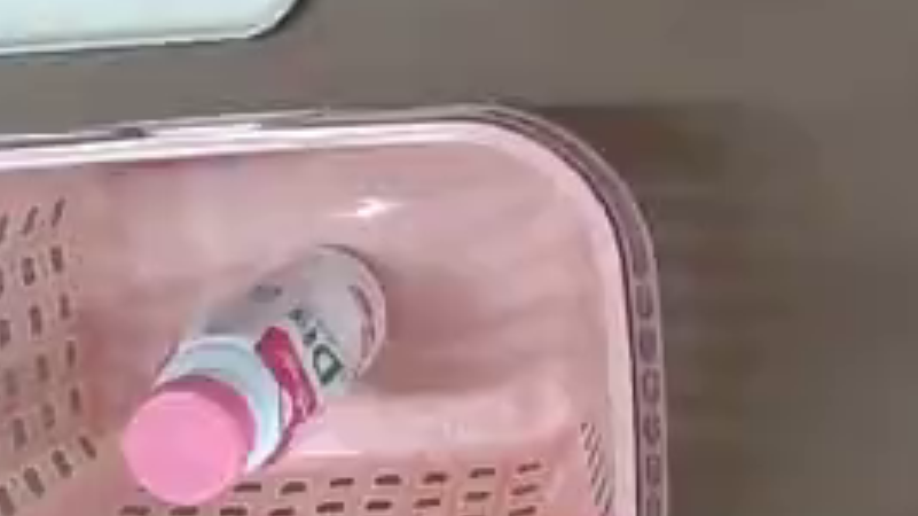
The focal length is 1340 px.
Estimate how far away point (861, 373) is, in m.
0.639
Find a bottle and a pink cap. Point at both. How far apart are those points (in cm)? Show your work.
Bottle: pixel (245, 380), depth: about 45.5 cm
Pink cap: pixel (187, 442), depth: about 43.2 cm
Offset across the image: about 2.1 cm
Depth offset = 45.5 - 43.2 = 2.3 cm
Total distance = sqrt(offset across the image^2 + depth offset^2) = sqrt(2.1^2 + 2.3^2) = 3.1 cm
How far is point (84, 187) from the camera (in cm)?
60.5
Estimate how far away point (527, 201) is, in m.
0.623
